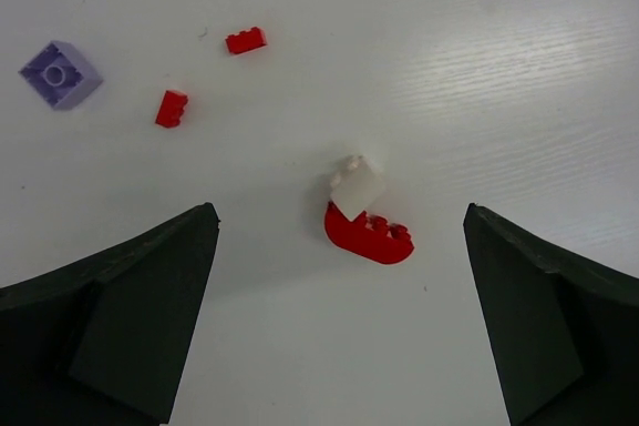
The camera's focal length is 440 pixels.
> Panning a tight window horizontally from the small whitish plastic brick at (358, 186) toward the lego at (60, 73): is that a pan to the left or right?
left
> If only the right half of the picture were blacked out, would the lego at (60, 73) be mostly blacked out too?
no
> Ranked by vertical place in the image, with rank 1 nearest the top edge, which of the lego at (60, 73) or the small whitish plastic brick at (358, 186) has the lower-numbered rank?
the lego
> If you convert top-origin pixel y to y-up coordinates using y' = height - y, which has the larger y', the lego at (60, 73) or the small whitish plastic brick at (358, 186)?
the lego
